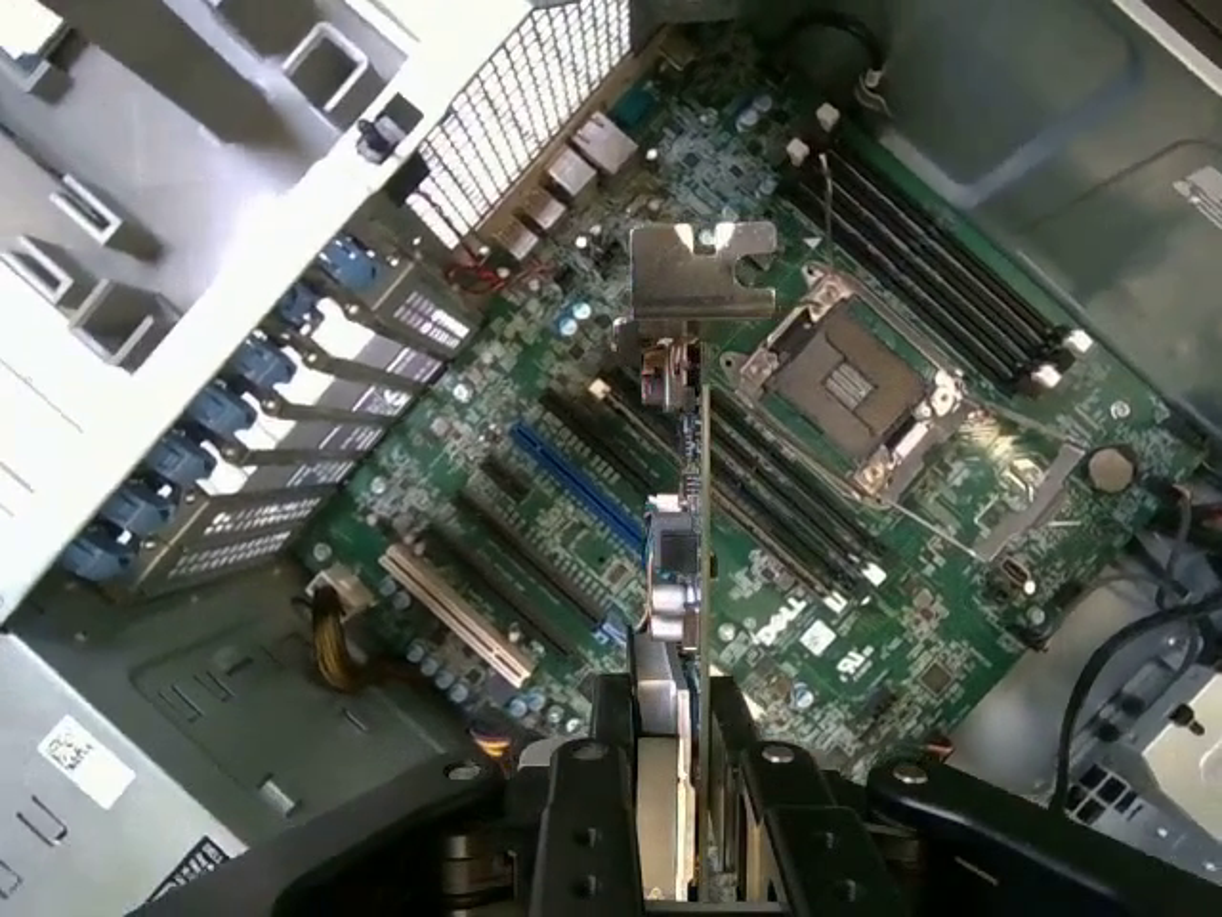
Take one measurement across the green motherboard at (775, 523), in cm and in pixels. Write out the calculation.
Real size: about 28.7 cm
Edge pixels: (501, 292), (982, 697)
Size in pixels = sqrt((982 - 501)^2 + (697 - 292)^2) = 629 px
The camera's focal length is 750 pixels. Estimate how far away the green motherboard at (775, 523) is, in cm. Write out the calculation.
Distance = focal length * real size / size in pixels = 750 * 28.7 / 629 = 34.2 cm
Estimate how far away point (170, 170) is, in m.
0.363
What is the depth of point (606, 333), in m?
0.345
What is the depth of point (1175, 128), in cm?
22.0
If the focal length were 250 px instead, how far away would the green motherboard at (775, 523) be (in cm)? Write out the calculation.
Distance = focal length * real size / size in pixels = 250 * 28.7 / 629 = 11.4 cm
